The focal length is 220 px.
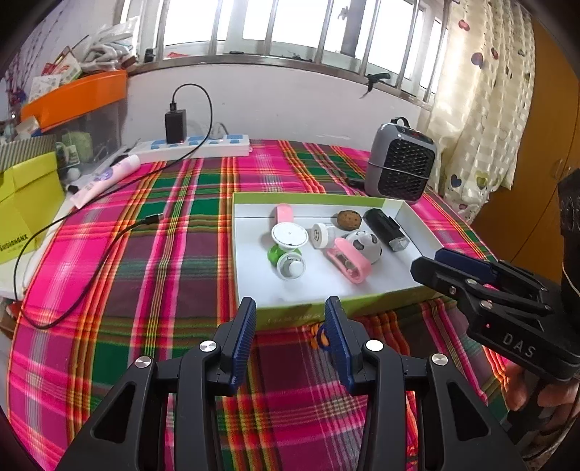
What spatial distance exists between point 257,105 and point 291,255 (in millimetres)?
484

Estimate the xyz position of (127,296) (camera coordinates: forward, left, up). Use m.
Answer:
(0.160, 0.148, -0.046)

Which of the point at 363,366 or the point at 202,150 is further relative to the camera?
the point at 202,150

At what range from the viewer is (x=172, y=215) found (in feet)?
0.810

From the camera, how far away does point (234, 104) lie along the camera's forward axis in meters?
0.478

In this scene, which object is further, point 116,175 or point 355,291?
point 116,175

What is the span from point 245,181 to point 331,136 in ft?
1.295

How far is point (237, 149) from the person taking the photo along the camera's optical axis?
0.392m

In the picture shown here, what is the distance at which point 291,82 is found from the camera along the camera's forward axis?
467mm

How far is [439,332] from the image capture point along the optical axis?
18.0cm

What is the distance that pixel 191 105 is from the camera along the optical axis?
449 millimetres

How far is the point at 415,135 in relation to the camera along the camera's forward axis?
27.5 centimetres

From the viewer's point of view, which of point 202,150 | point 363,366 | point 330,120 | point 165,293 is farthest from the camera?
point 330,120

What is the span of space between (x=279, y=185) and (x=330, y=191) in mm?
81

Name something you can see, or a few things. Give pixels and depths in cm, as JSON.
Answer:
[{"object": "charger", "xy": [196, 147], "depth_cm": 36.3}]

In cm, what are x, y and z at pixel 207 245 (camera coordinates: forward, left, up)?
(22.1, 8.6, 0.1)

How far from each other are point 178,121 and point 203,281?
337mm

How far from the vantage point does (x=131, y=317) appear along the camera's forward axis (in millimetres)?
148
